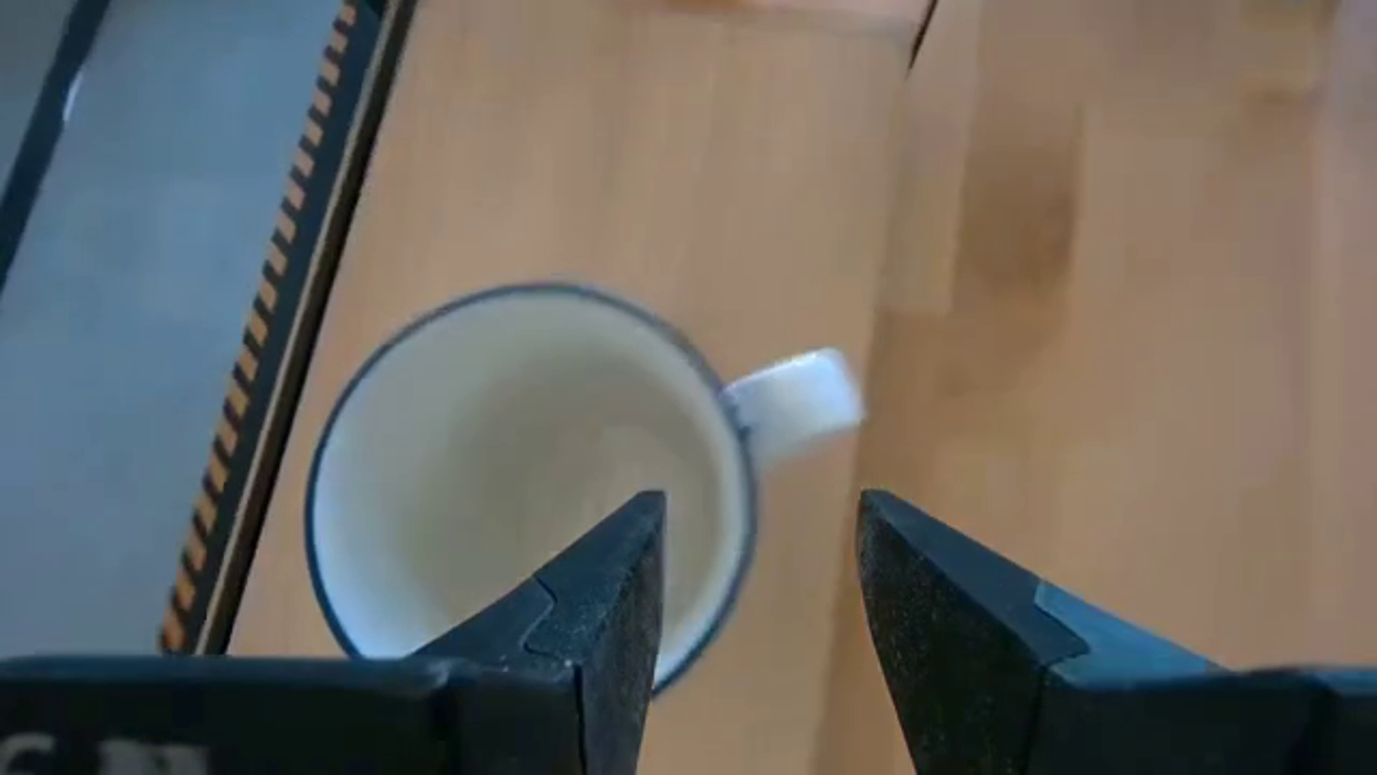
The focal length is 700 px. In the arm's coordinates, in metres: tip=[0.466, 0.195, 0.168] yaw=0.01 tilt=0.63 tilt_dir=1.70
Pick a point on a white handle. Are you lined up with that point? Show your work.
White handle: at (801, 405)
Spot straight below the gripper: (759, 528)
Error right in the image ≈ 0.008 m
Error up in the image ≈ 0.025 m
Image right, in the arm's axes = (cos(yaw), sin(yaw)) = (cos(0.01), sin(0.01)) = (1.000, 0.010)
Image up, in the arm's axes = (-sin(yaw), cos(yaw)) = (-0.010, 1.000)
Move = error right * image right + error up * image up = 0.008 * (1.000, 0.010) + 0.025 * (-0.010, 1.000) = (0.008, 0.025) m
New position = tip + move = (0.466, 0.195) + (0.008, 0.025) = (0.474, 0.220) m
Distance to move = sqrt(0.008^2 + 0.025^2) = 0.026 m
Lined up (within 0.02 m)? 0.026 >= 0.02, so no
